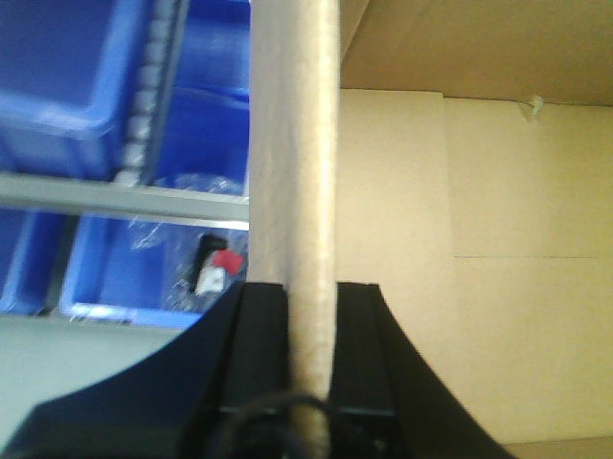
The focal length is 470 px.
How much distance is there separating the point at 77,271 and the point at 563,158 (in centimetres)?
78.8

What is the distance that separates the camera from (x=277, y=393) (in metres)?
0.079

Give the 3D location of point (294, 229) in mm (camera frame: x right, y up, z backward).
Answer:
(0, -5, -101)

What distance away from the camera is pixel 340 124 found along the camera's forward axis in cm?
34.1

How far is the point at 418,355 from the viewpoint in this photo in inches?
3.45

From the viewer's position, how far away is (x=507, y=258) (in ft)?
1.125

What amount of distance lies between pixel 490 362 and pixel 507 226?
0.319 feet

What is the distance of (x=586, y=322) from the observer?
13.51 inches

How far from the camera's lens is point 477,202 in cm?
34.9

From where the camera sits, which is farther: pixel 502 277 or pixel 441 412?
pixel 502 277

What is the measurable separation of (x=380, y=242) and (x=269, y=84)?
20.7 centimetres

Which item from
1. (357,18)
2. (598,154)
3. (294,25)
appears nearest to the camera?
(294,25)

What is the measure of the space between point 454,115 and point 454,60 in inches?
2.28

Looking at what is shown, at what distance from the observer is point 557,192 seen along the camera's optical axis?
1.180 feet

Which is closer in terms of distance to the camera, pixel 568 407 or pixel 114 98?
pixel 568 407

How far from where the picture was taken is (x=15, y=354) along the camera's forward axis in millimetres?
1066

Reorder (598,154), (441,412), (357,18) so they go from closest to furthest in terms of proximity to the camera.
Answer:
(441,412), (357,18), (598,154)

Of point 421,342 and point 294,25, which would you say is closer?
point 294,25

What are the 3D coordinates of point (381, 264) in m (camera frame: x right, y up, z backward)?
(0.060, -0.039, -0.325)

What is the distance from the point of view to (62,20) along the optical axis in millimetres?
577

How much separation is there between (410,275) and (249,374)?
262 mm

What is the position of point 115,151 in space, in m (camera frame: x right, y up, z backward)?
(-0.186, 0.058, -0.502)

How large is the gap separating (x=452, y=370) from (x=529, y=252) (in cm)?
10.3
